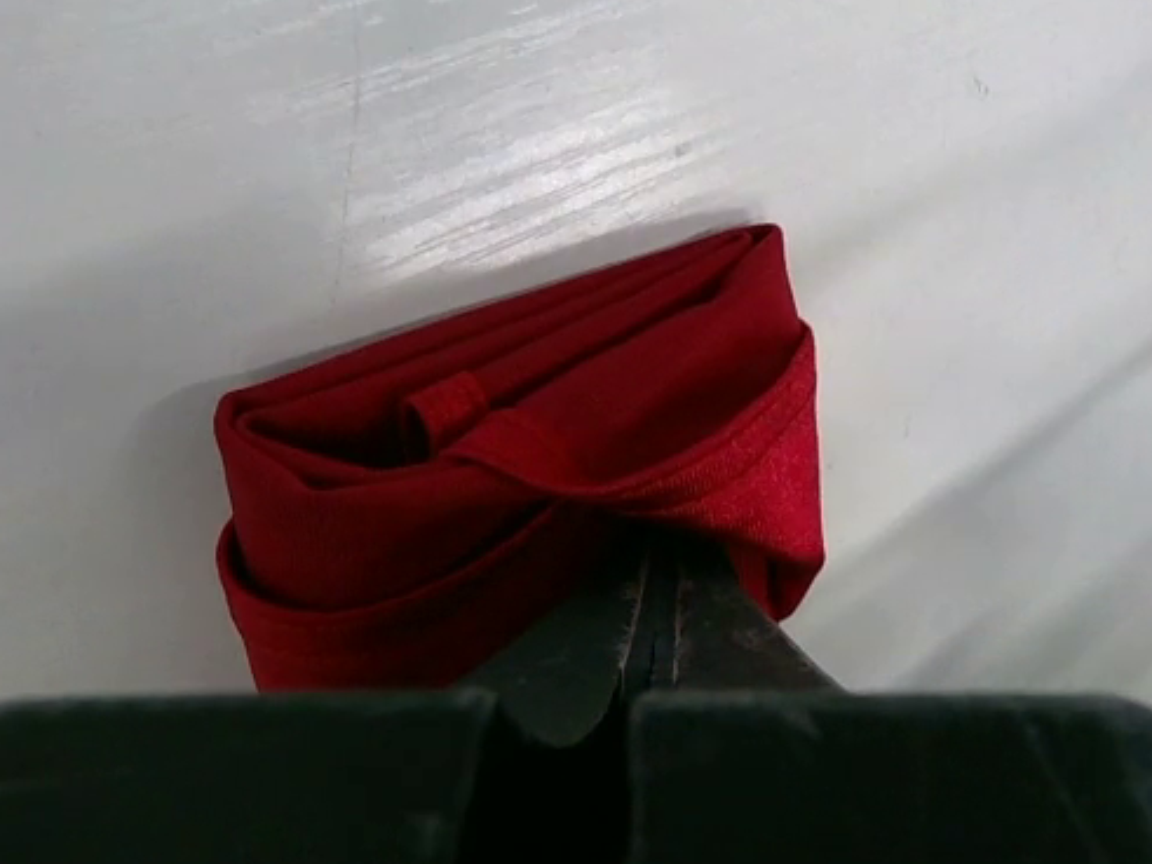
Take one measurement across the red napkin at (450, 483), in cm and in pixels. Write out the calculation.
Actual span ≈ 7.8 cm
Edges: (228, 527), (813, 412)
Apparent span = √((813 - 228)² + (527 - 412)²) = 596 px
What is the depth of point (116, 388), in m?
0.101
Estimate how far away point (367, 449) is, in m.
0.115
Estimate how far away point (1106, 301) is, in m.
0.214
